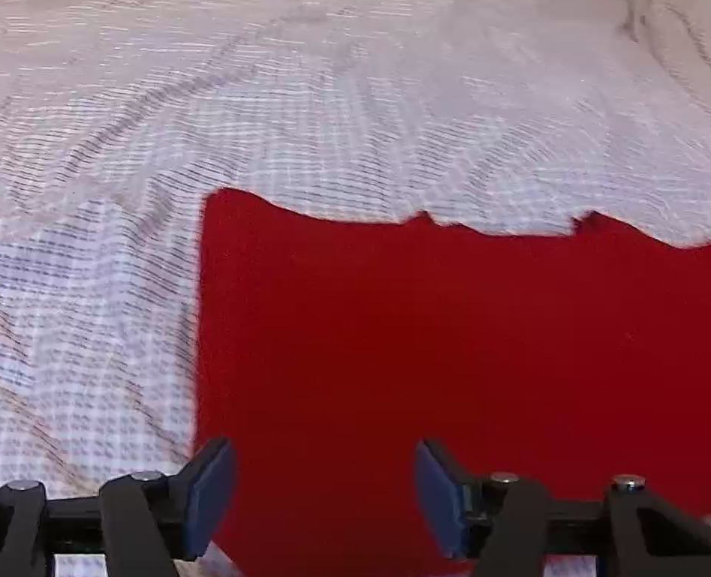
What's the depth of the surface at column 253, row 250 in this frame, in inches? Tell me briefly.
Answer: Looks like 13.5 inches.
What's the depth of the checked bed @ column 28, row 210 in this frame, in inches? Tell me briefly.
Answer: Looks like 14.1 inches.
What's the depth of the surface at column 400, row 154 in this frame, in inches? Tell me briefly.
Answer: Looks like 18.6 inches.
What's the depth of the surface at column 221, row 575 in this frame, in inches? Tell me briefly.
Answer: Looks like 7.9 inches.
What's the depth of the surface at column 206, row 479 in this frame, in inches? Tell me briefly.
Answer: Looks like 4.4 inches.
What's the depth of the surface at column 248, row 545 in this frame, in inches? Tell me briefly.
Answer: Looks like 8.3 inches.
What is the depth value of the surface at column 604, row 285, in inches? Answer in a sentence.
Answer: I'd estimate 14.5 inches.
